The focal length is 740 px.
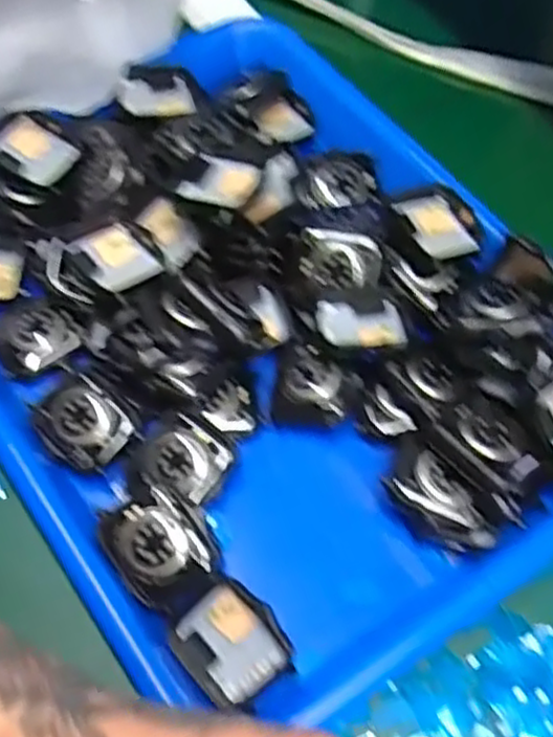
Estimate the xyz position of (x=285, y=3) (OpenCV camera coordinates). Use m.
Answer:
(0.005, -0.226, 0.512)

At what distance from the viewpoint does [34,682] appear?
0.622 ft

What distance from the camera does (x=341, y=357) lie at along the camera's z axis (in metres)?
0.330

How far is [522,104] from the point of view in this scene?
0.474 metres

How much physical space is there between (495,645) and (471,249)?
0.174m

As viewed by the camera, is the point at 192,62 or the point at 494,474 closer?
the point at 494,474

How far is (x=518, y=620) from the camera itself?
0.288 metres

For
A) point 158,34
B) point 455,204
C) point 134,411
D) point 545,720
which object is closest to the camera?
point 545,720

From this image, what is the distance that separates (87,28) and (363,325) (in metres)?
0.198

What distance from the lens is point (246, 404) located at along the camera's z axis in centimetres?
33.2

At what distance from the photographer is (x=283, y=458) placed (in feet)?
1.074

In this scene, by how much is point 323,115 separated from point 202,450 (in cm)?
20.8

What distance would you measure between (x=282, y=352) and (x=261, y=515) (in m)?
0.076

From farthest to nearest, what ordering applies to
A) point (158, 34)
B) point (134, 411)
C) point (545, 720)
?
point (158, 34), point (134, 411), point (545, 720)

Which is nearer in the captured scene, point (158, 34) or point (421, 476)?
point (421, 476)

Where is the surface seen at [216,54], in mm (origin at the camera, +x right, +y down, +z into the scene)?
(-34, -173, 451)

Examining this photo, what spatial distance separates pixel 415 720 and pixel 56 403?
0.197 meters

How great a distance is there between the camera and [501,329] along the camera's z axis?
0.319 metres

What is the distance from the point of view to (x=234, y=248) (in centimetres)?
35.4

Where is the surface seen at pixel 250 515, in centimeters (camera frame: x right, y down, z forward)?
(-1.1, 6.5, 31.8)

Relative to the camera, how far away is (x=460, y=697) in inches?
10.75

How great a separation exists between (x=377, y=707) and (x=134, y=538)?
11.5cm
